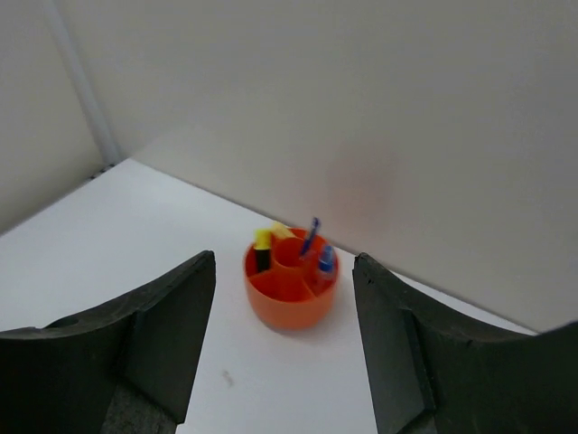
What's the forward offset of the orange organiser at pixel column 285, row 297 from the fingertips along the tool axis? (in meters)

Close to 0.170 meters.

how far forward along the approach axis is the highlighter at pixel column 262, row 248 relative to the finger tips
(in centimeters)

The highlighter at pixel column 262, row 248: 24.0 centimeters.

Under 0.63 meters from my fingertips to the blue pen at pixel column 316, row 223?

Yes

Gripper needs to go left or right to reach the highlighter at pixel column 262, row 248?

Left, as far as I can tell.

